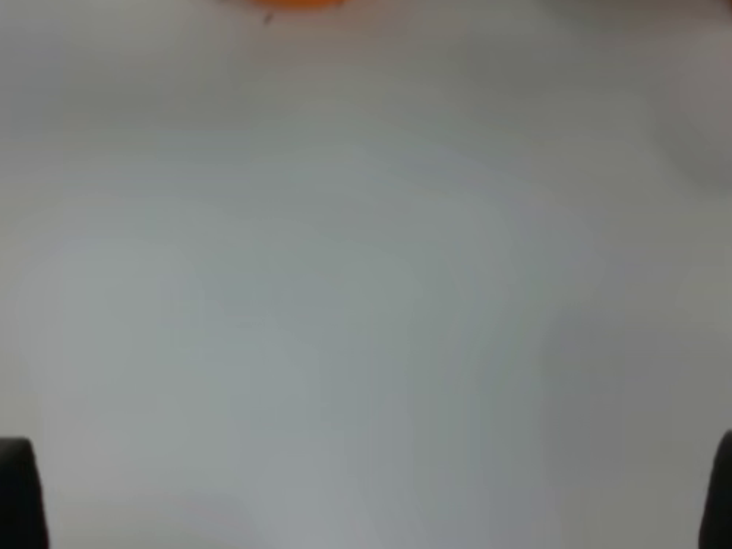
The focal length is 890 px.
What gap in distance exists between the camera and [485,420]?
347 mm

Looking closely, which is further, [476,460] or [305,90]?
[305,90]

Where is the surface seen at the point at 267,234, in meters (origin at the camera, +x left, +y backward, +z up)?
(0.041, -0.372, 0.017)

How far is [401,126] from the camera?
391 millimetres

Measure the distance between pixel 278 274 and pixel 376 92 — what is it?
0.095 metres

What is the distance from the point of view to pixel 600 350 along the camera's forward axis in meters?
0.357

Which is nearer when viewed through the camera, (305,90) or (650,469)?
(650,469)

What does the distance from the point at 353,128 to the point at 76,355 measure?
0.150 metres

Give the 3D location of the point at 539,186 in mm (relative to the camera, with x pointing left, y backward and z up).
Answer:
(-74, -381, 37)

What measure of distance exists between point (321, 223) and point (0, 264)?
133mm

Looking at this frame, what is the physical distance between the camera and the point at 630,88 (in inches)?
15.67

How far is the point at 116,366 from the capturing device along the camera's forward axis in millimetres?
351

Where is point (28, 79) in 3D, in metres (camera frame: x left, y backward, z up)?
(0.150, -0.395, 0.087)

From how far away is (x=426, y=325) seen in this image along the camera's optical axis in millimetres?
359

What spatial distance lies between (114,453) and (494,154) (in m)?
0.199

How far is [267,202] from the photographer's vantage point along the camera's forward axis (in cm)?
37.7

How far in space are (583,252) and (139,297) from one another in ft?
0.601

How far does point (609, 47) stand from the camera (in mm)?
405

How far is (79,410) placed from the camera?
13.60 inches

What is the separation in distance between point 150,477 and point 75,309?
7.6 centimetres
